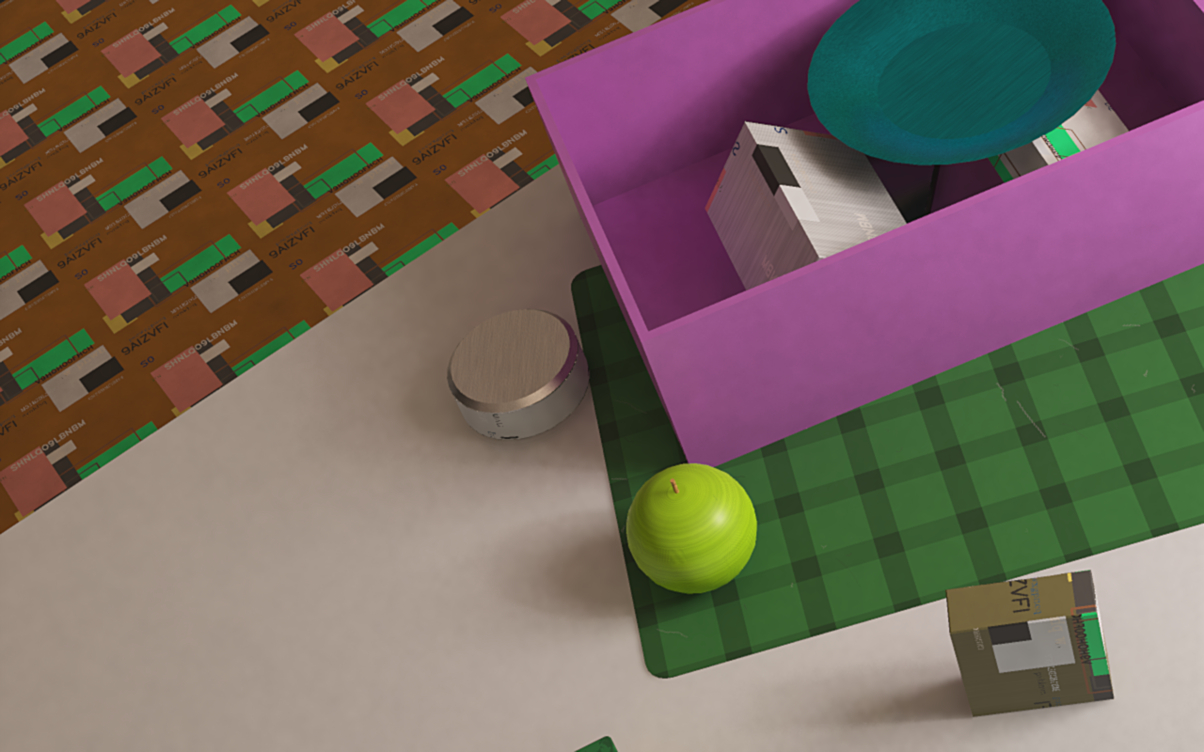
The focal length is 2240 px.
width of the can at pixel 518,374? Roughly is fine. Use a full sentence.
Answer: Measured across, the can at pixel 518,374 comes to 8 centimeters.
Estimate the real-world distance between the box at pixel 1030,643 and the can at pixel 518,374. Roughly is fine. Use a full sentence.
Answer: A straight line from the box at pixel 1030,643 to the can at pixel 518,374 would be 39 centimeters long.
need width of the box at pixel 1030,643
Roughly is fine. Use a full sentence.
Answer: The box at pixel 1030,643 is roughly 7 centimeters across.
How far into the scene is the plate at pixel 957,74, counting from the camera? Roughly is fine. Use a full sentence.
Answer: The estimated depth of the plate at pixel 957,74 from the camera is 137 centimeters.
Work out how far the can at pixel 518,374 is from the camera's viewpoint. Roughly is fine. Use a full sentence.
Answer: The can at pixel 518,374 lies at roughly 137 centimeters from the camera.
